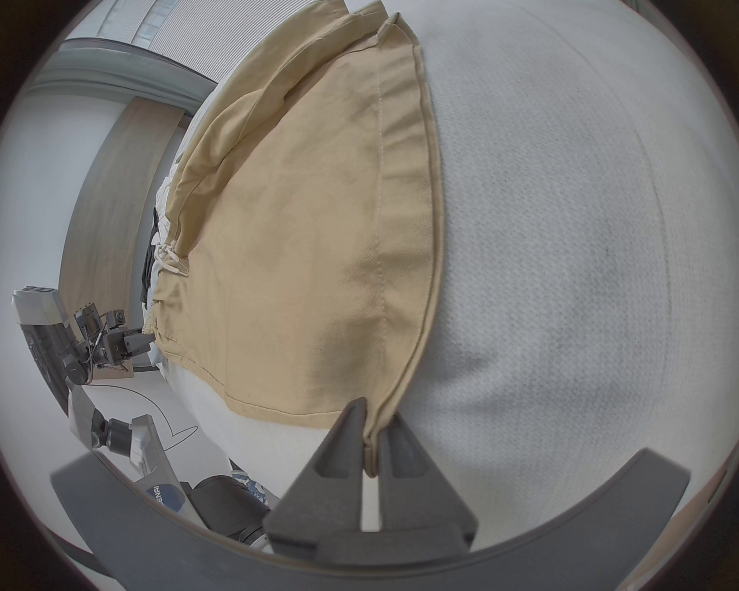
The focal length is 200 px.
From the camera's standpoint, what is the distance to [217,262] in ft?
0.478

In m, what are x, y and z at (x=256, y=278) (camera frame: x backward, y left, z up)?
(-0.104, 0.063, 0.010)

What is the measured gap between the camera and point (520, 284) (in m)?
0.047

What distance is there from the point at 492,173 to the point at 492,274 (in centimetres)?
3.1

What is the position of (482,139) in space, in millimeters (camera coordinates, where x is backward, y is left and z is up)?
(-51, -39, 54)

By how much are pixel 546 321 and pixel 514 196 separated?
0.037 metres

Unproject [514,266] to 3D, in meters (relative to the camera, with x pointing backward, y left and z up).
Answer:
(-0.047, -0.040, 0.008)

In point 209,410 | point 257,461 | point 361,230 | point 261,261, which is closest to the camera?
point 361,230

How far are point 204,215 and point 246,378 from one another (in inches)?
7.26

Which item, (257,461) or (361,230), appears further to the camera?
(257,461)

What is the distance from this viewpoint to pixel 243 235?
119 mm

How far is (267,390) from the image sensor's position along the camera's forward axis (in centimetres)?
9.6

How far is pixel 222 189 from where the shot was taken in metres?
0.158

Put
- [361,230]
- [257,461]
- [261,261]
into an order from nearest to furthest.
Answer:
1. [361,230]
2. [261,261]
3. [257,461]

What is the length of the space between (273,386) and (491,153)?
13.7 cm

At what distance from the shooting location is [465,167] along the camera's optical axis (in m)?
0.053

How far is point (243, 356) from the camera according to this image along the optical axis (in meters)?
0.109

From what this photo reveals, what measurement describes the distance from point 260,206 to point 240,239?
3.3 cm

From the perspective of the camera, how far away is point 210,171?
0.153 meters

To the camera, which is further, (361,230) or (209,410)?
(209,410)

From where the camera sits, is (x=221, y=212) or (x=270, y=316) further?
(x=221, y=212)

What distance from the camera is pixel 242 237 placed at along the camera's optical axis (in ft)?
0.391

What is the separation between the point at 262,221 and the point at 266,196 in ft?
0.052
